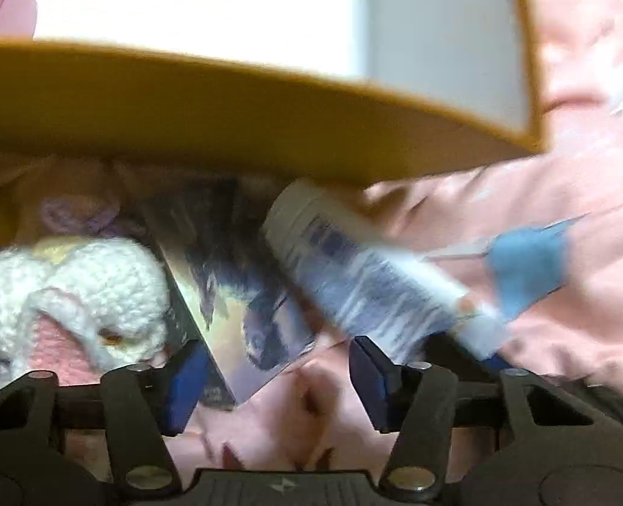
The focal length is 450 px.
If I'm looking through this camera, how far away is point (x=531, y=10) (cm)? A rough figure will do.
Answer: 13
From this vantage point, how far off is point (x=535, y=341) (cm)? A rough figure will do.
Answer: 17
Could you work out the distance between point (x=535, y=341) and point (x=488, y=10) (cm)? A rough figure will do.
Answer: 13
Give me the depth of point (x=476, y=336). [cm] A rough figure will do.
Answer: 15
Given 30 cm, is point (x=562, y=140) nearer the camera than that?
Answer: yes
From this vantage point, how far off is point (x=394, y=396) (cm)? A rough figure will do.
Answer: 10
